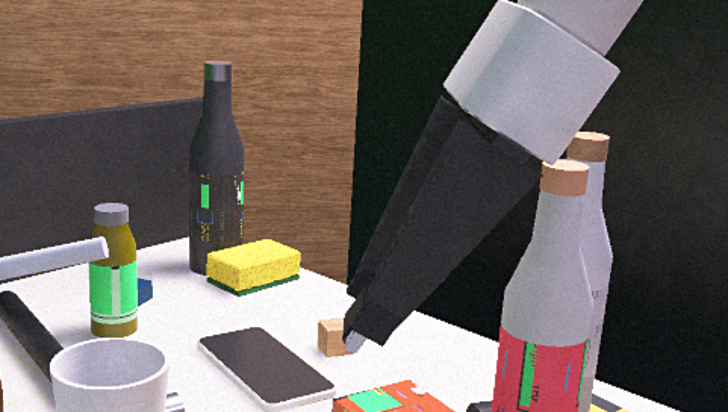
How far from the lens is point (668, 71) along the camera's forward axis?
3.382ft

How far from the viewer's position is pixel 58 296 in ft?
3.047

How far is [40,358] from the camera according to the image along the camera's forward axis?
755 mm

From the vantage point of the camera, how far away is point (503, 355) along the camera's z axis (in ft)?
2.061

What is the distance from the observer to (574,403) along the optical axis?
0.627m

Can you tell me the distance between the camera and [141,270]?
101.2 centimetres

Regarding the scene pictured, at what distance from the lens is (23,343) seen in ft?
2.589

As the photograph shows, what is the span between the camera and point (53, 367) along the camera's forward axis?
1.770 ft

